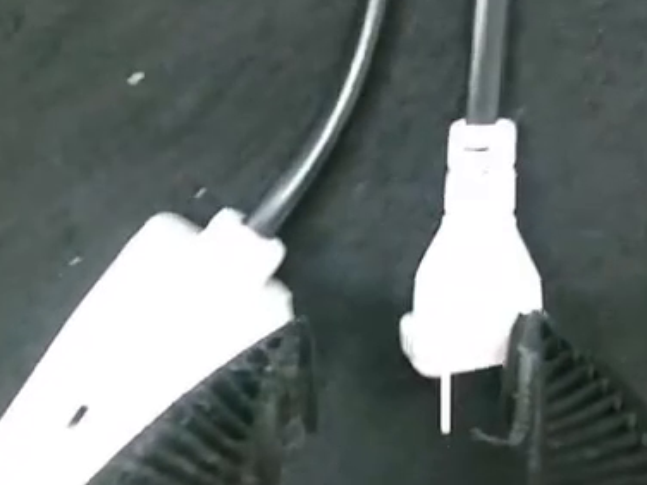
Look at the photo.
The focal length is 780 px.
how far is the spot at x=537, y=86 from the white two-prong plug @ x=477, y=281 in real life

3.2 cm

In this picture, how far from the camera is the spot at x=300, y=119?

11.8 cm

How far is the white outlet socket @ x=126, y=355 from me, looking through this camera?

12.5 cm

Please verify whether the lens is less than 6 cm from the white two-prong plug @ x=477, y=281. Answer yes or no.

no

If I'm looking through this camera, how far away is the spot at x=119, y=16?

11.3 cm

